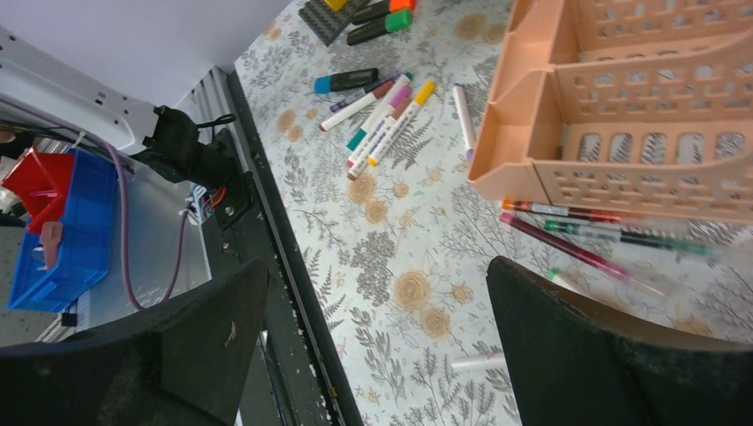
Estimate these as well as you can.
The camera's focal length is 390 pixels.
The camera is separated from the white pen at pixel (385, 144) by 46 centimetres.
